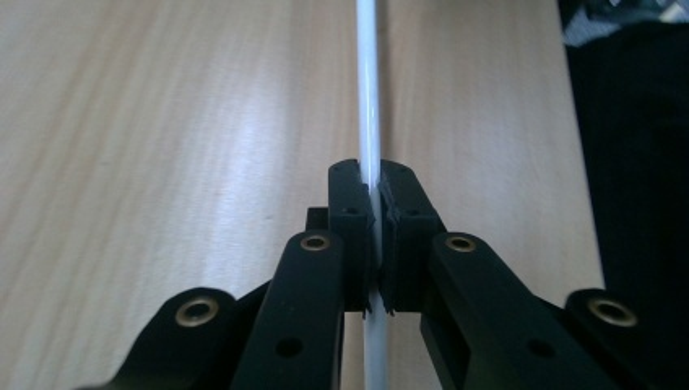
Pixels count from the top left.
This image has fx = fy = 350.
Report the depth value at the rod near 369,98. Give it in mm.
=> Its depth is about 109 millimeters.
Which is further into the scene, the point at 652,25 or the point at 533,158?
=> Farther: the point at 652,25
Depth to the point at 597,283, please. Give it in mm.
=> Estimated at 140 millimeters.
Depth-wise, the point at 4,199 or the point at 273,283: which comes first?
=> The closer one is the point at 273,283.
